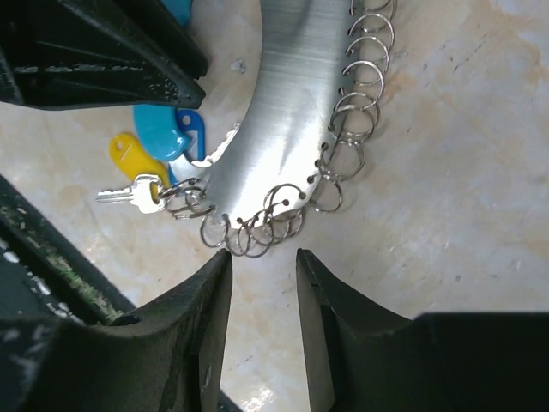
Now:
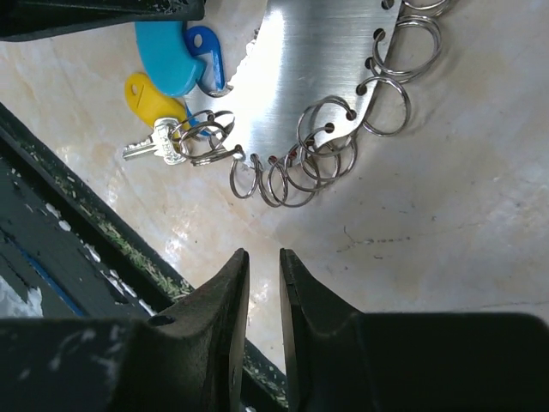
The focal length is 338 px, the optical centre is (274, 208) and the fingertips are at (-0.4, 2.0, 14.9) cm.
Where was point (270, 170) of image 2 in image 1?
[239, 228]
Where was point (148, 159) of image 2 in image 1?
[123, 205]
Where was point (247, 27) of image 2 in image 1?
[229, 119]
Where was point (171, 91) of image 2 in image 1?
[159, 155]
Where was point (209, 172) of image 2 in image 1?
[181, 222]
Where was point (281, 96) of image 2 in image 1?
[252, 175]
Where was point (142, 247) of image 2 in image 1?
[98, 282]
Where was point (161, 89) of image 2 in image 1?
[150, 152]
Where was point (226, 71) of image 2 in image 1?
[207, 147]
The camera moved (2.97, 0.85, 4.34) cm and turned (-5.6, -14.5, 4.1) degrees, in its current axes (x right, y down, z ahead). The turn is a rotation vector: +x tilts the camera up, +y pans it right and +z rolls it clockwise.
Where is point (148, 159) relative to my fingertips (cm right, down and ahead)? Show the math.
In image 1: (123, 205)
Lens distortion: small
Without the rotation = (123, 205) rotated by (5.6, 14.5, -4.1) degrees = (216, 180)
Parallax in x = 216 - 148 = 68 px
Pixels from centre = 216 - 274 = -58 px
Depth = (focal length · move right - pixels from centre · move ahead) / parallax = (338 · 2.97 - (-58) · 4.34) / 68 = (1003.86 - (-251.72)) / 68 = 1255.58 / 68 = 18.5 cm
Right of the camera = (x - centre x) · depth / focal length = (148 - 274) · 18.5 / 338 = -6.9 cm
Down from the camera = (y - centre y) · depth / focal length = (159 - 208) · 18.5 / 338 = -2.7 cm
From the fingertips = (right, down, depth) - fingertips = (-6.9, -2.7, 18.5) - (-0.4, 2.0, 14.9) = (-6.5, -4.7, 3.6) cm
Between the fingers? no
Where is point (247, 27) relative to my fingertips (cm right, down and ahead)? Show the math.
In image 1: (229, 119)
Lens distortion: small
Without the rotation = (229, 119) rotated by (5.6, 14.5, -4.1) degrees = (307, 83)
Parallax in x = 307 - 247 = 60 px
Pixels from centre = 307 - 274 = 33 px
Depth = (focal length · move right - pixels from centre · move ahead) / parallax = (338 · 2.97 - 33 · 4.34) / 60 = (1003.86 - 143.22) / 60 = 860.64 / 60 = 14.3 cm
Right of the camera = (x - centre x) · depth / focal length = (247 - 274) · 14.3 / 338 = -1.1 cm
Down from the camera = (y - centre y) · depth / focal length = (27 - 208) · 14.3 / 338 = -7.7 cm
From the fingertips = (right, down, depth) - fingertips = (-1.1, -7.7, 14.3) - (-0.4, 2.0, 14.9) = (-0.7, -9.7, -0.6) cm
Between the fingers? no
